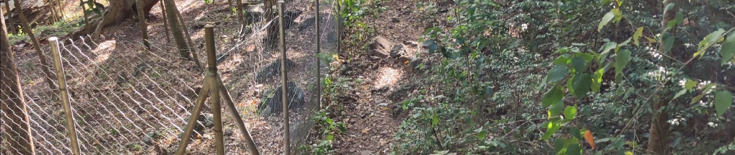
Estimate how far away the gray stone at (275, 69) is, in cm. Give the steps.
Endpoints: (254, 80), (292, 60)
Actual size ≈ 31.6 cm
Apparent size = √((292 - 254)² + (80 - 60)²) = 43 px
Focal length ≈ 530 px
Distance from the camera = focal length · actual size / apparent size = 530 · 31.6 / 43 = 389.5 cm
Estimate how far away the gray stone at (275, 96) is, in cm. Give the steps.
Endpoints: (257, 108), (304, 93)
Actual size ≈ 37.3 cm
Apparent size = √((304 - 257)² + (108 - 93)²) = 49 px
Distance from the camera = focal length · actual size / apparent size = 530 · 37.3 / 49 = 403.4 cm
